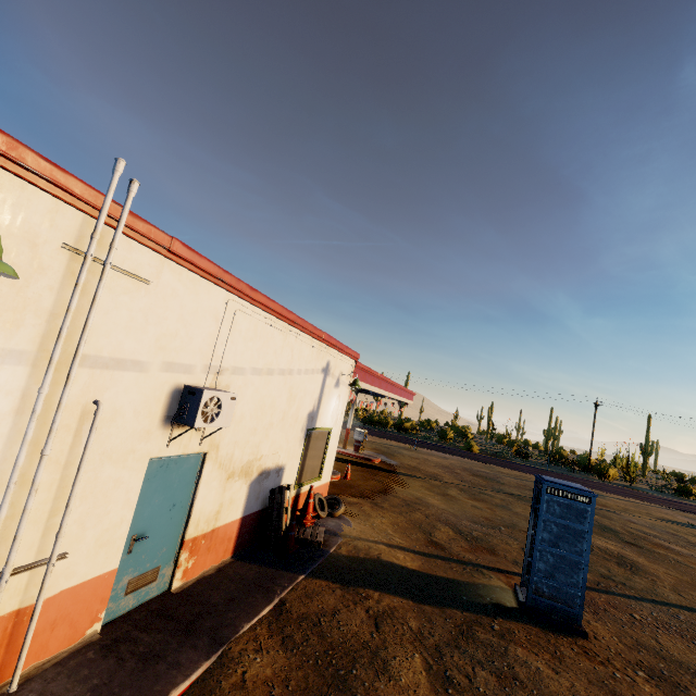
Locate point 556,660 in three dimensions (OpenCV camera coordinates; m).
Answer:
(3.52, 5.28, 5.88)

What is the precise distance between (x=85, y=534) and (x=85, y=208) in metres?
3.65

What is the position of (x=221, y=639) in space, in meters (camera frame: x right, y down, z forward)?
(-1.73, 3.98, 4.74)

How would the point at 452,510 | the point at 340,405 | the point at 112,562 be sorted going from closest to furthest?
1. the point at 112,562
2. the point at 340,405
3. the point at 452,510

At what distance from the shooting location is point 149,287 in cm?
432

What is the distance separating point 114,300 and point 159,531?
3.48 metres

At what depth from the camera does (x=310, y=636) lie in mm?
5199

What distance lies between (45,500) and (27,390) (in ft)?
3.98

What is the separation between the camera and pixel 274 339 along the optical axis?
23.2 feet

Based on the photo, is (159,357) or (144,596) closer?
(159,357)

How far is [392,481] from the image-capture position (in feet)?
56.7

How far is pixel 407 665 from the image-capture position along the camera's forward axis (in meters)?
5.03

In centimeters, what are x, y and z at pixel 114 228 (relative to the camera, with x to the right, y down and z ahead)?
(-254, -130, 379)

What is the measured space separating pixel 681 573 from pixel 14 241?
61.4 feet

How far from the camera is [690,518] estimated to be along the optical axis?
74.4 ft

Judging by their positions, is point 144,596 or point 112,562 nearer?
point 112,562

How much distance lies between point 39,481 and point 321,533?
6604 mm

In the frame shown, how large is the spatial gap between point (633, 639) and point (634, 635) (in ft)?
0.72

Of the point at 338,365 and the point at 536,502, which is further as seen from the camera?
the point at 338,365

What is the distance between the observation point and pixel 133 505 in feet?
15.1

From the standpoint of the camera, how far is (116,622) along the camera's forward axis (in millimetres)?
4641

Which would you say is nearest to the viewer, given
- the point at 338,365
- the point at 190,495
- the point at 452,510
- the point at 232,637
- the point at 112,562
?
the point at 112,562

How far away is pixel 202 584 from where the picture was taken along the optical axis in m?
5.84
